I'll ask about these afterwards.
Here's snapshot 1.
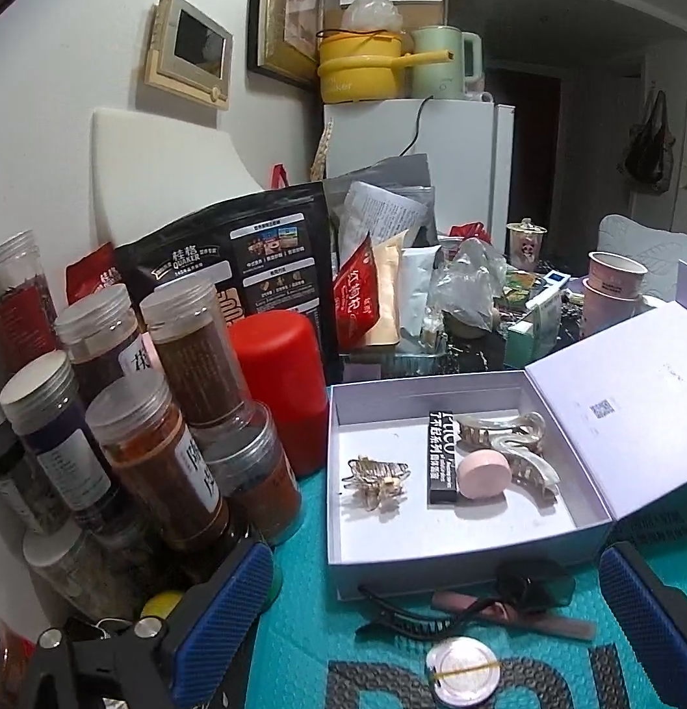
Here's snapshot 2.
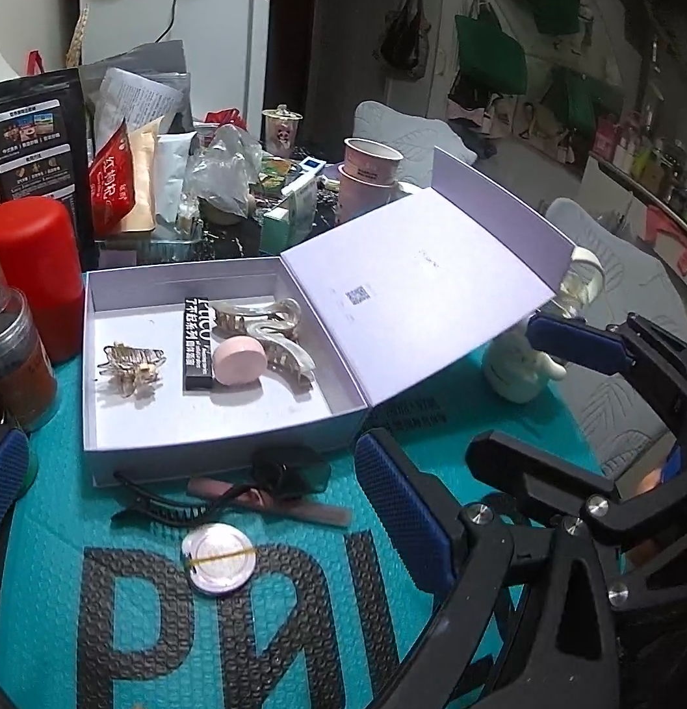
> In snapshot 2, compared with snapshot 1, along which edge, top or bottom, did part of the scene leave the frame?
top
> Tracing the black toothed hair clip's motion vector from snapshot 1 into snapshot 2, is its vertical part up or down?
up
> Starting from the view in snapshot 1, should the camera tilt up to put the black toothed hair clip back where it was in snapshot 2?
no
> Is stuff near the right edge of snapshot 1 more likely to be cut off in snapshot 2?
no
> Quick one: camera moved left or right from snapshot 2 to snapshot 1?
left
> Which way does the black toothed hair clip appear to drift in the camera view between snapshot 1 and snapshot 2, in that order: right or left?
left
